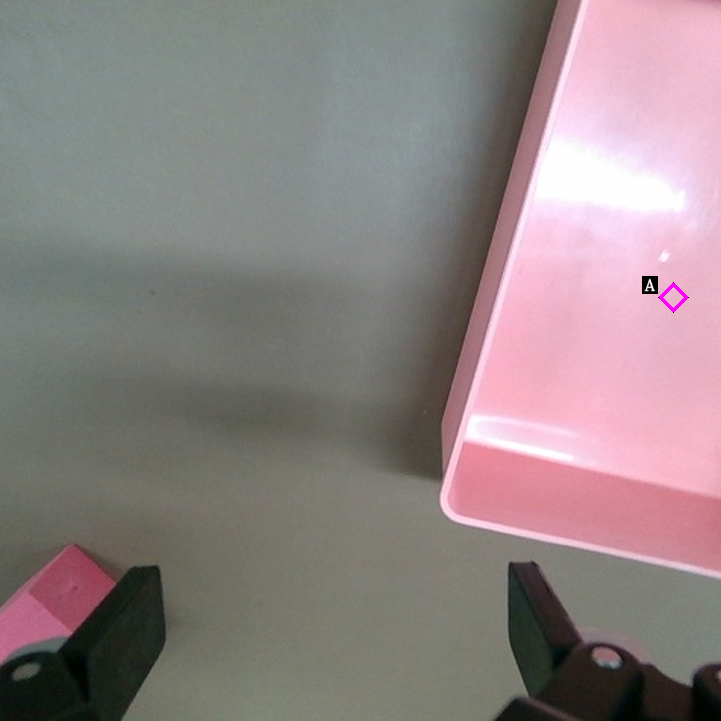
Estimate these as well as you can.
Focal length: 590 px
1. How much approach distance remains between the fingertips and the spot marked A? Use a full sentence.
Counting only the direction the gripper points, the spot marked A is ahead of the jaw tips by 22.4 centimetres.
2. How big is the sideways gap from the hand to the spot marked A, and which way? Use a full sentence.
Measured sideways from the fingers, the position of the spot marked A is 20.7 centimetres right.
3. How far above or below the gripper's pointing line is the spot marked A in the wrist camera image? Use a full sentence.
The gripper-frame vertical offset from the gripper line to the spot marked A comes out to 7.5 centimetres up.
